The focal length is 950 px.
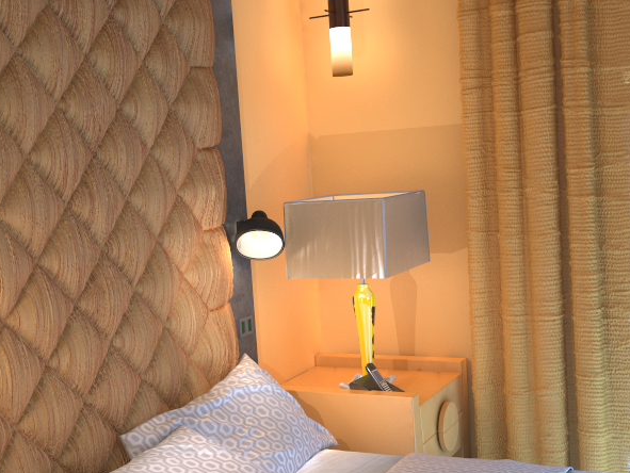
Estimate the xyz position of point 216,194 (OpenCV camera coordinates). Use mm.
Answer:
(-356, -153, 3416)

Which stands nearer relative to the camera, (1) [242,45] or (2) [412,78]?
(1) [242,45]

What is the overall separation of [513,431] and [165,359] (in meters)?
1.53

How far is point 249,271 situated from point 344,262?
406 mm

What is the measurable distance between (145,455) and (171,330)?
528mm

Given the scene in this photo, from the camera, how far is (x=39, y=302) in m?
2.58

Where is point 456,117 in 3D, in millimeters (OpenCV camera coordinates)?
(597, -501, 4047)

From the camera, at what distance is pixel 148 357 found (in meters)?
3.04

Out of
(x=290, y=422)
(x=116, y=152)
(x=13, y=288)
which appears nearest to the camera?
(x=13, y=288)

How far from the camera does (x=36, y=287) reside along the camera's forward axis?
2.59 meters

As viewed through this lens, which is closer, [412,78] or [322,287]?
[412,78]

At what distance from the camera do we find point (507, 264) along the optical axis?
3.79m

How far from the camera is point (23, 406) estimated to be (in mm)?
2527

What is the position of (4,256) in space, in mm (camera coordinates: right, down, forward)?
(-822, 52, 2462)

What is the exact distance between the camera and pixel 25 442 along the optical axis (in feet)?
8.31

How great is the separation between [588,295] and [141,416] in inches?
69.7

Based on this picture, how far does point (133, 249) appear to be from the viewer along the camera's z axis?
9.75ft

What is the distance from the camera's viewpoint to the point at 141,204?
304 cm

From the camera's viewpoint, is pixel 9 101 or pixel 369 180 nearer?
pixel 9 101

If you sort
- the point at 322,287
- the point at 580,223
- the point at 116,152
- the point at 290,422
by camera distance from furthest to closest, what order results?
the point at 322,287 > the point at 580,223 > the point at 290,422 > the point at 116,152

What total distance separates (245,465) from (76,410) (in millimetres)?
525

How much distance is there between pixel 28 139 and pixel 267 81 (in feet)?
5.23

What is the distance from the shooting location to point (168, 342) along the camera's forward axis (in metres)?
3.16
